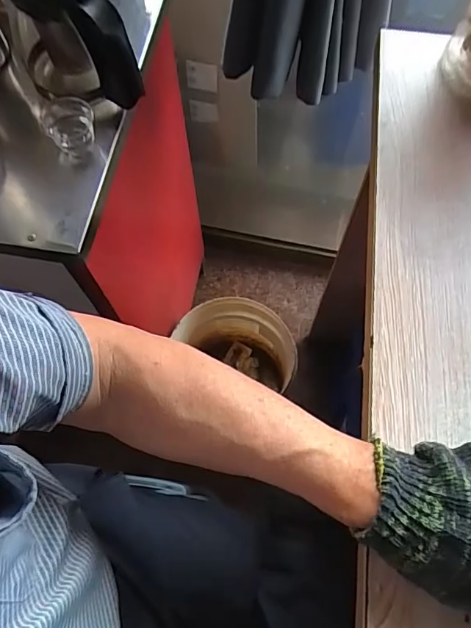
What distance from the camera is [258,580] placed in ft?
1.49

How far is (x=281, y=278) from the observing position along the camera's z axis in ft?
4.21

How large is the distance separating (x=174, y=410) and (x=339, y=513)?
132 mm

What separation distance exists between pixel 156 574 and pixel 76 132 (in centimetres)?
45.5

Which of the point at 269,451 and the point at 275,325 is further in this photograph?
the point at 275,325

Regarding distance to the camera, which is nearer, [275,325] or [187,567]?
[187,567]

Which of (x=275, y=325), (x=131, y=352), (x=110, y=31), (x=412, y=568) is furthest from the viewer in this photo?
(x=275, y=325)

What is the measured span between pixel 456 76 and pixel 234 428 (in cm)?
43.7

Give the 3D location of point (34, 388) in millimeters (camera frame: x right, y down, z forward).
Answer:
(-122, 49, 282)

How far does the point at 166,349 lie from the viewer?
0.34 m

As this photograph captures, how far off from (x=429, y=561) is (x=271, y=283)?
1043 mm

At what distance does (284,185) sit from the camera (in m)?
1.28

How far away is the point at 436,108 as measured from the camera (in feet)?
1.62

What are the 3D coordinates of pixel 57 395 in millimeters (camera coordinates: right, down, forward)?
(-113, 56, 294)

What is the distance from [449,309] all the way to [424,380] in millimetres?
71

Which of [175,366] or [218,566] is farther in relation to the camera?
[218,566]

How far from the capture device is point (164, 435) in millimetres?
324

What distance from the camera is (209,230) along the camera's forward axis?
4.007 ft

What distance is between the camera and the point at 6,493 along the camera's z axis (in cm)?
30.0

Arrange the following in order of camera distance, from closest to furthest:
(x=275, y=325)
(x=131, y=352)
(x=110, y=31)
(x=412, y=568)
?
1. (x=412, y=568)
2. (x=131, y=352)
3. (x=110, y=31)
4. (x=275, y=325)

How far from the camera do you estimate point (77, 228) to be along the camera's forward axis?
1.595ft

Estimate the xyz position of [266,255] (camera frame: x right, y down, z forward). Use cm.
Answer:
(8.7, -14.2, 125.0)

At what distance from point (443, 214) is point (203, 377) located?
0.28 m
